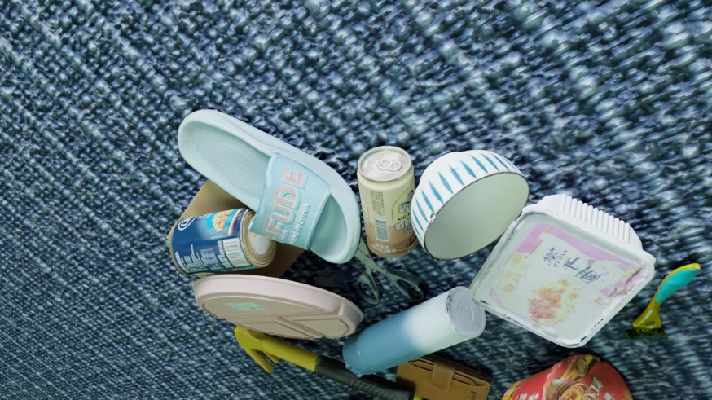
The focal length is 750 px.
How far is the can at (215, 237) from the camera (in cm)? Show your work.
Edges: (170, 253), (274, 241)
Real span across the line of sight ~ 12.8 cm
Apparent span = sqrt((274 - 170)**2 + (253 - 241)**2) = 105 px
Distance = focal length * real span / apparent span = 750 * 12.8 / 105 = 91.4 cm
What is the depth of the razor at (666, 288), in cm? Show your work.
Edges: (696, 263), (643, 336)
Real span across the line of sight ~ 9.2 cm
Apparent span = sqrt((696 - 643)**2 + (336 - 263)**2) = 90 px
Distance = focal length * real span / apparent span = 750 * 9.2 / 90 = 76.7 cm
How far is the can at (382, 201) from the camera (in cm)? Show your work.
Edges: (382, 145), (393, 258)
Real span across the line of sight ~ 12.1 cm
Apparent span = sqrt((393 - 382)**2 + (258 - 145)**2) = 114 px
Distance = focal length * real span / apparent span = 750 * 12.1 / 114 = 79.6 cm
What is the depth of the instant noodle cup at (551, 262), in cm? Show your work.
Edges: (606, 212), (528, 331)
Real span across the line of sight ~ 14.5 cm
Apparent span = sqrt((606 - 528)**2 + (331 - 212)**2) = 142 px
Distance = focal length * real span / apparent span = 750 * 14.5 / 142 = 76.6 cm
